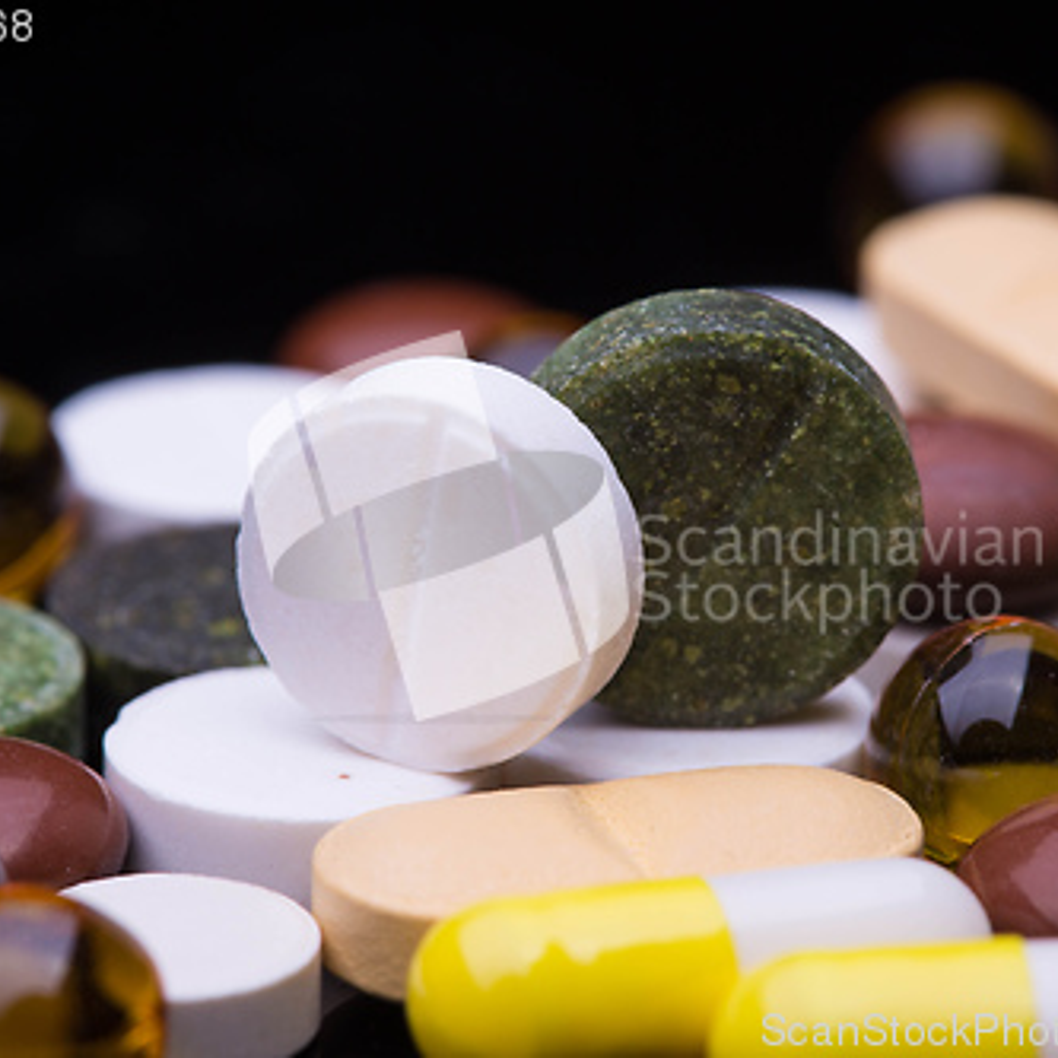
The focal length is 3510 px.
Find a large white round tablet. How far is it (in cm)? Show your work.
Pixel: (436, 560)
Edge pixels: (306, 392), (560, 719)
Size in pixels = √((560 - 306)² + (719 - 392)²) = 414 px
Real size ≈ 1.2 cm
Distance from the camera = focal length × real size / size in pixels = 3510 × 1.2 / 414 = 10.2 cm
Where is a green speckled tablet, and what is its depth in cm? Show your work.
Pixel: (745, 500)
Edge pixels: (700, 290), (792, 710)
Size in pixels = √((792 - 700)² + (710 - 290)²) = 430 px
Real size ≈ 1.3 cm
Distance from the camera = focal length × real size / size in pixels = 3510 × 1.3 / 430 = 10.6 cm
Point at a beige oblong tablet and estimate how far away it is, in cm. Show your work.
Pixel: (579, 849)
Edge pixels: (312, 894), (897, 799)
Size in pixels = √((897 - 312)² + (894 - 799)²) = 593 px
Real size ≈ 1.7 cm
Distance from the camera = focal length × real size / size in pixels = 3510 × 1.7 / 593 = 10.1 cm
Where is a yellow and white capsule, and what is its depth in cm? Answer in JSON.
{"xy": [1021, 999], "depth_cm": 9.0}
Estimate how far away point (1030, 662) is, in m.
0.103
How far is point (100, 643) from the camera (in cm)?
11.7
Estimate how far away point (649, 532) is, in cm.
10.7
